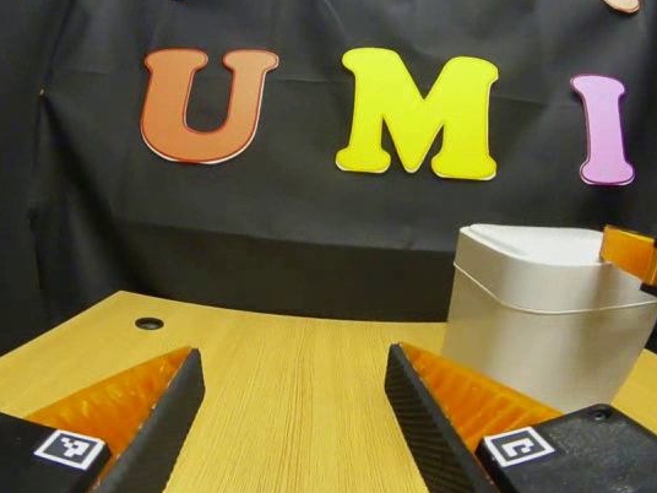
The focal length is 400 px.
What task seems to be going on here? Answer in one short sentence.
A second gripper seems to be handling the top of a small white bin.
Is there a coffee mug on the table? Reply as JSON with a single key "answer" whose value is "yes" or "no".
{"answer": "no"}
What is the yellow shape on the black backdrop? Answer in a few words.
A letter M
Find the depth of the spot at (x=391, y=114). Answer in centimeters. Format: JSON
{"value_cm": 72.2}
